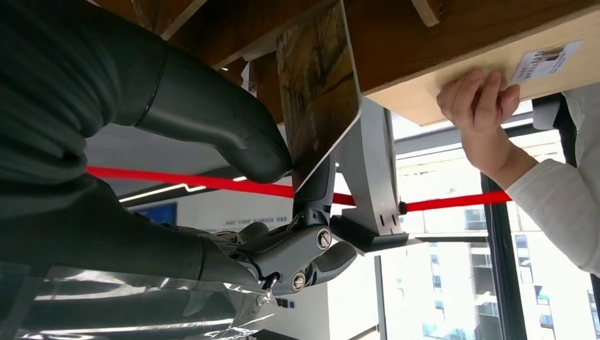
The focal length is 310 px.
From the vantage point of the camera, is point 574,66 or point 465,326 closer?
point 574,66

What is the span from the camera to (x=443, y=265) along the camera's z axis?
3.575 metres

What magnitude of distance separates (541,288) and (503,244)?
1.636 feet

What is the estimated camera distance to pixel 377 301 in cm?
393.4

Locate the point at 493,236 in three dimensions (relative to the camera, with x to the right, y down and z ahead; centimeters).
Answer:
(200.0, 64.4, 311.6)

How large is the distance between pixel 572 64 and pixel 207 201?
15.823 feet

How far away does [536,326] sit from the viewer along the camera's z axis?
2.884 m

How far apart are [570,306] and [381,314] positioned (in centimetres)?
191.3

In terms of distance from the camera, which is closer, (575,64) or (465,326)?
(575,64)

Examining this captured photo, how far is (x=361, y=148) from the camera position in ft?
4.268

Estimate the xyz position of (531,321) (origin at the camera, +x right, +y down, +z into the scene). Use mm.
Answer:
(2238, 1432, 2917)

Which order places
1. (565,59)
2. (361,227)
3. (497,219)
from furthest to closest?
(497,219) → (361,227) → (565,59)

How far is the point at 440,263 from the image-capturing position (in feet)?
11.847

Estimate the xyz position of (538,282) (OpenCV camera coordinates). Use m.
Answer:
(2.323, 1.053, 2.927)

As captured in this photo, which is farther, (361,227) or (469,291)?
(469,291)

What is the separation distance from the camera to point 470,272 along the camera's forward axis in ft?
11.098

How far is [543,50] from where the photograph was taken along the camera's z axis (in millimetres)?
356

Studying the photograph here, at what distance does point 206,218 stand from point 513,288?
401.5cm

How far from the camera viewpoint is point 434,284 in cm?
362.8

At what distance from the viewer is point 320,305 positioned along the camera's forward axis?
318.9 cm

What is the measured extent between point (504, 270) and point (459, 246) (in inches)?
20.68

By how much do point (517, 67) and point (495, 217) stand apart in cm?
331.1

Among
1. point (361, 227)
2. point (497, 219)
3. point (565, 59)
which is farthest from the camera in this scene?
point (497, 219)
